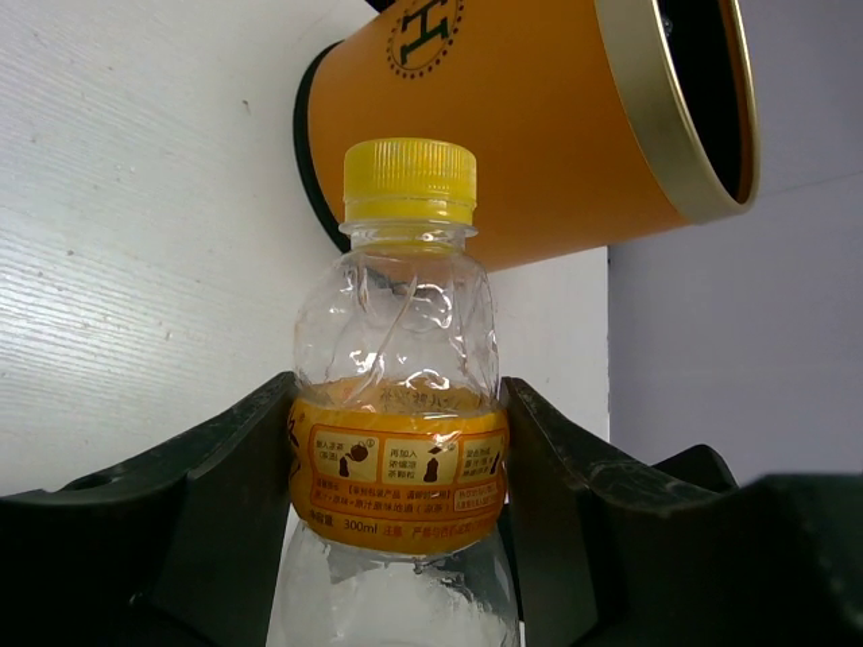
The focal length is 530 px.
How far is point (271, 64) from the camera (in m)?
0.401
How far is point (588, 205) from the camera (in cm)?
31.2
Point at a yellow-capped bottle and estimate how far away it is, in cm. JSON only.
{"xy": [399, 434], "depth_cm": 11.1}
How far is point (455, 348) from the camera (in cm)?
12.4
